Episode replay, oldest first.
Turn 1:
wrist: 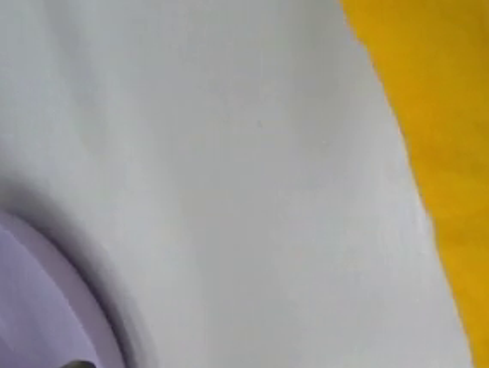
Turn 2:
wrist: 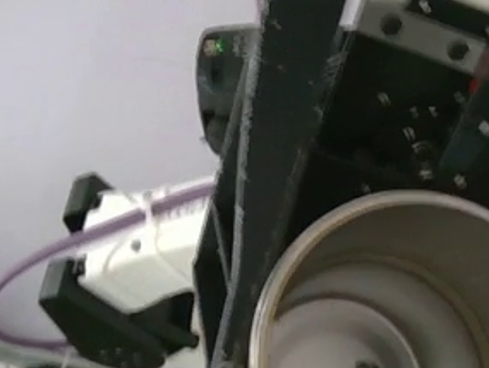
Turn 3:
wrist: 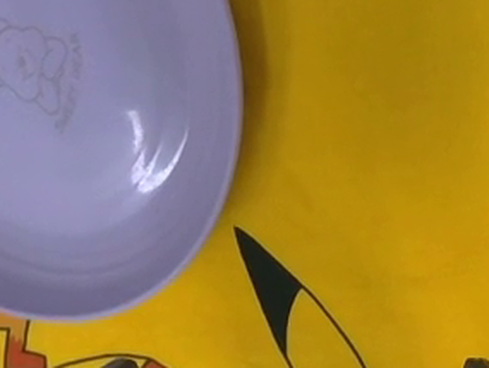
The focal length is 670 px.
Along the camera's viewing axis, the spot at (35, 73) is eleven inches out.
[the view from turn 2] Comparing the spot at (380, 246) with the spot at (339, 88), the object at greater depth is the spot at (339, 88).
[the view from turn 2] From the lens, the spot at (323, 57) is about seven inches away.
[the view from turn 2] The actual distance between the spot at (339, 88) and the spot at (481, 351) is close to three inches.
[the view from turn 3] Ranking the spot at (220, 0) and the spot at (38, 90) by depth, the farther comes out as the spot at (38, 90).
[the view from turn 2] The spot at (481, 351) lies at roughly seven inches from the camera.
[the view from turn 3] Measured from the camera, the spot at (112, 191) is eleven inches away.
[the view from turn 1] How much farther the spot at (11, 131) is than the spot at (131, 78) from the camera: four inches.
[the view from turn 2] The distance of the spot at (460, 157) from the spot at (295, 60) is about two inches.
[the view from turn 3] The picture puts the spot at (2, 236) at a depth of twelve inches.
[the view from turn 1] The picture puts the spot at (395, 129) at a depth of nine inches.
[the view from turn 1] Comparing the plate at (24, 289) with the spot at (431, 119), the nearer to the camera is the spot at (431, 119).
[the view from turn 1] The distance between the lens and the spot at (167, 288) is fifteen inches.
